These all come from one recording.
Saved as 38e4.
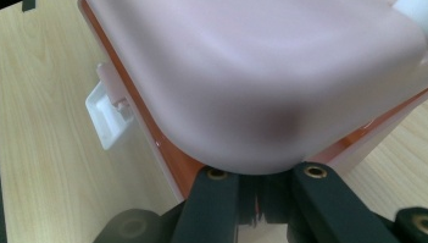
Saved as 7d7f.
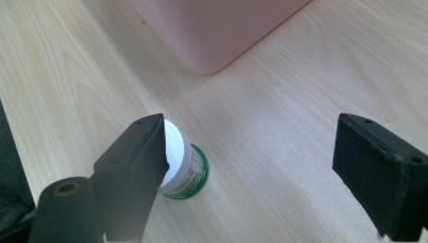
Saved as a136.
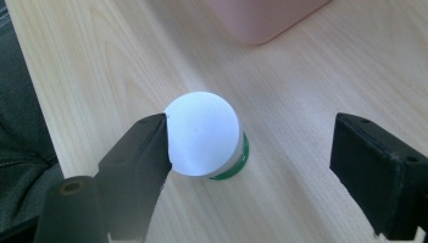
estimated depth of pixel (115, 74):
0.209 metres
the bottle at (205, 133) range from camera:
0.123 metres
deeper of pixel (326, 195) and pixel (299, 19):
pixel (299, 19)
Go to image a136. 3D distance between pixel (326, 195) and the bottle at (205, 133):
0.087 metres
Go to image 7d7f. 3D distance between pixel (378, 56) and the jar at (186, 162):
0.160 metres
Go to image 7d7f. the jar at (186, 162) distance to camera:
0.140 metres
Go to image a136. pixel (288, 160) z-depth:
0.165 metres
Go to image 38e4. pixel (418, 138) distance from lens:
0.240 metres
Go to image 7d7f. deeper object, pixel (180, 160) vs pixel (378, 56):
pixel (378, 56)
